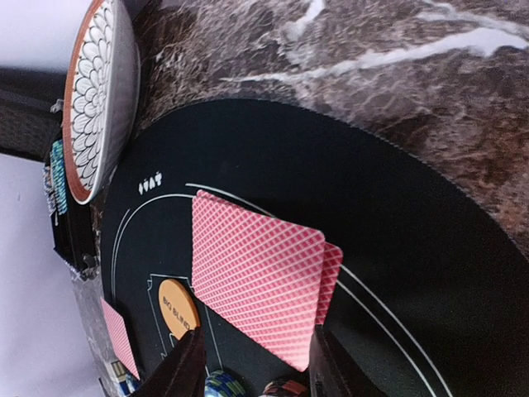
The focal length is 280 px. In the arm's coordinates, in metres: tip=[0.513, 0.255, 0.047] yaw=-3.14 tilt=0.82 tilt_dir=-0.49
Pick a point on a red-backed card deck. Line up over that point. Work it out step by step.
Red-backed card deck: pixel (265, 270)
Where the gripper would land: (298, 318)
Offset right in the picture ≈ -0.019 m
Offset up in the picture ≈ 0.018 m
Picture right, in the arm's axes = (cos(yaw), sin(yaw)) = (cos(-3.14), sin(-3.14)) = (-1.000, -0.002)
Picture up, in the arm's axes = (-sin(yaw), cos(yaw)) = (0.002, -1.000)
Move = offset right · picture right + offset up · picture up = -0.019 · (-1.000, -0.002) + 0.018 · (0.002, -1.000) = (0.019, -0.018) m
New position = tip + move = (0.513, 0.255) + (0.019, -0.018) = (0.532, 0.237) m
Length of the move = √(0.019² + (-0.018)²) = 0.026 m
Lined up before the move (within 0.02 m)? 0.026 ≥ 0.02, so no
